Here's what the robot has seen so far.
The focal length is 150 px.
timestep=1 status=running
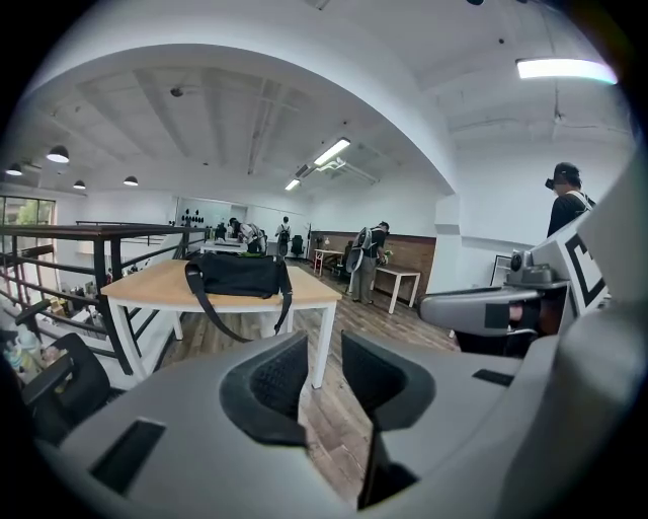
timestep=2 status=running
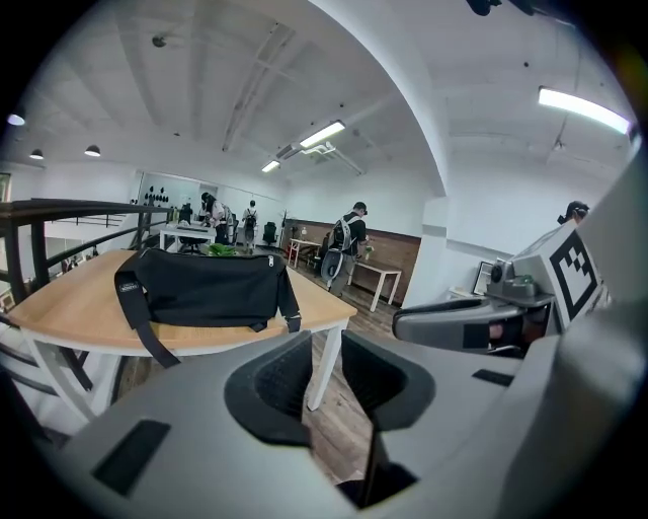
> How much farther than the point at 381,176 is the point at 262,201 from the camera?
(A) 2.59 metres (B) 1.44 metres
A
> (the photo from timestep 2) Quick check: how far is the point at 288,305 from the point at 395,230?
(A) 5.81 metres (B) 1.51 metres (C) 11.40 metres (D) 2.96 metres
D
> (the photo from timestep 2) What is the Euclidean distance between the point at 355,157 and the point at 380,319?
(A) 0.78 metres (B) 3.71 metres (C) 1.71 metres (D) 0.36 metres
B
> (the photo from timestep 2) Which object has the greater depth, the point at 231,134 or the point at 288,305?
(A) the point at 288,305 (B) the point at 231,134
B
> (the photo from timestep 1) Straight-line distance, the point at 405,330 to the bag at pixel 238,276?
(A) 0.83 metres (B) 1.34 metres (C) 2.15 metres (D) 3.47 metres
C
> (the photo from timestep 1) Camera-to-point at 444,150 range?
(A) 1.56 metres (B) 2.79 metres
A
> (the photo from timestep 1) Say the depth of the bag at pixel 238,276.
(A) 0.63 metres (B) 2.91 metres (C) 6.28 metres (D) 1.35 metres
A
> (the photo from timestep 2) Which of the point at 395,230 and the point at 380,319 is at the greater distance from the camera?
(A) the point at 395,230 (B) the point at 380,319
A
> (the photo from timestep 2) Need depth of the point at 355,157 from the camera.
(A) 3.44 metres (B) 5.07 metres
A
